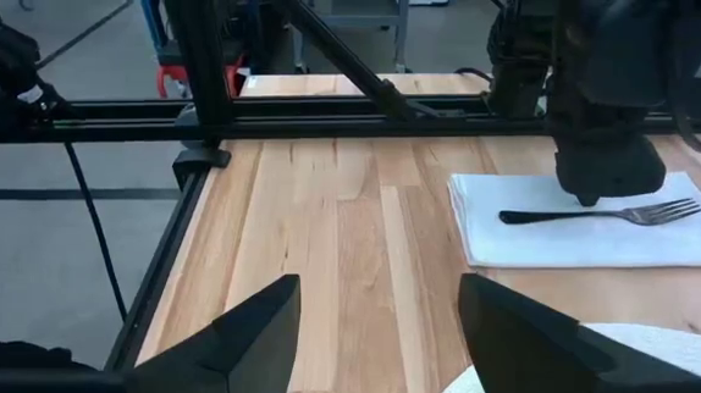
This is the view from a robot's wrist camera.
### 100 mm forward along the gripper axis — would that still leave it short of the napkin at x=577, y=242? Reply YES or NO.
YES

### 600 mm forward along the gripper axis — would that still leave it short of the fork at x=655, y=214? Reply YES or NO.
NO

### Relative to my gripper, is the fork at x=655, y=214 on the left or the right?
right

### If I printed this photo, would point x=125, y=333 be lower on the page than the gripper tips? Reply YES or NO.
YES

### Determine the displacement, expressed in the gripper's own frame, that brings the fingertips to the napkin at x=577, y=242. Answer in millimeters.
195 right, 82 down, 221 forward

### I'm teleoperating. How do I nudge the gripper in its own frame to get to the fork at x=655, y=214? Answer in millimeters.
283 right, 66 down, 251 forward

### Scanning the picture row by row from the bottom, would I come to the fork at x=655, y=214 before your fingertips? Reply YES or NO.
NO

